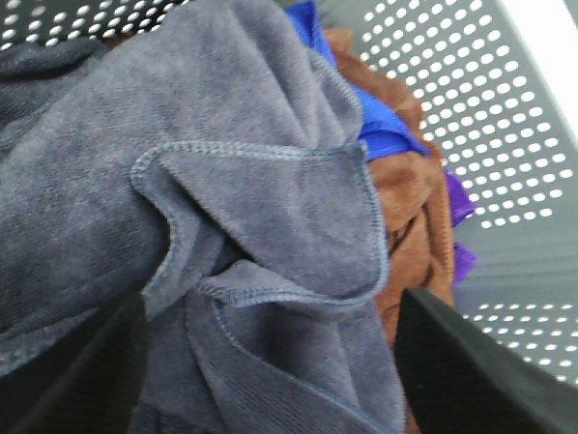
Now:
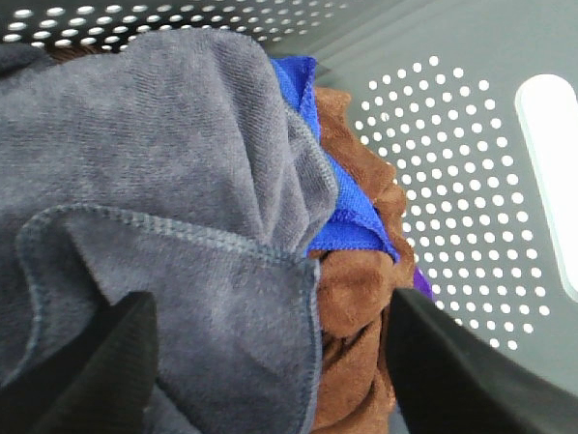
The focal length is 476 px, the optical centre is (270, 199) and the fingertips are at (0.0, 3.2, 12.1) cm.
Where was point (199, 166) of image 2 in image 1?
[244, 106]
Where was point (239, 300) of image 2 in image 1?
[307, 195]
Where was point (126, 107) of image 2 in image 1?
[177, 69]
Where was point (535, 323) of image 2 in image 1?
[562, 187]
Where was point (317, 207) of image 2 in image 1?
[348, 123]
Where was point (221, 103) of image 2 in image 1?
[250, 50]
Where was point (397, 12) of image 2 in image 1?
out of view
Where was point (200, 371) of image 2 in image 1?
[291, 254]
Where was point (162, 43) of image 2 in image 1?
[189, 12]
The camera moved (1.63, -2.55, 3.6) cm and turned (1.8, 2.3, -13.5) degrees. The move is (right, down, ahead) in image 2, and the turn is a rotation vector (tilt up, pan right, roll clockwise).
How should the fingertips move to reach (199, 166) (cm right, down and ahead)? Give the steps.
In image 1: (244, 106)
Lens distortion: small
Without the rotation = (244, 106) rotated by (-1.8, -2.3, 13.5) degrees = (246, 115)
Parallax in y = 115 - 166 = -51 px
Pixels from centre = 115 - 199 = -84 px
Depth = (focal length · move down - pixels from centre · move ahead) / parallax = (476 · (-2.55) - (-84) · 3.6) / (-51) = (-1213.8 - (-302.4)) / (-51) = -911.4 / (-51) = 17.9 cm
Right of the camera = (x - centre x) · depth / focal length = (199 - 270) · 17.9 / 476 = -2.7 cm
Down from the camera = (y - centre y) · depth / focal length = (166 - 199) · 17.9 / 476 = -1.2 cm
Offset = (right, down, depth) - fingertips = (-2.7, -1.2, 17.9) - (0.0, 3.2, 12.1) = (-2.7, -4.4, 5.8) cm
Would the fingertips close on that exact spot? no
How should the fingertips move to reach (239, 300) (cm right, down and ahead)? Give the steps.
In image 1: (307, 195)
Lens distortion: small
Without the rotation = (307, 195) rotated by (-1.8, -2.3, 13.5) degrees = (286, 216)
Parallax in y = 216 - 300 = -84 px
Pixels from centre = 216 - 199 = 17 px
Depth = (focal length · move down - pixels from centre · move ahead) / parallax = (476 · (-2.55) - 17 · 3.6) / (-84) = (-1213.8 - 61.2) / (-84) = -1275 / (-84) = 15.2 cm
Right of the camera = (x - centre x) · depth / focal length = (239 - 270) · 15.2 / 476 = -1.0 cm
Down from the camera = (y - centre y) · depth / focal length = (300 - 199) · 15.2 / 476 = 3.2 cm
Offset = (right, down, depth) - fingertips = (-1.0, 3.2, 15.2) - (0.0, 3.2, 12.1) = (-1.0, 0.0, 3.1) cm
Would the fingertips close on that exact spot? no
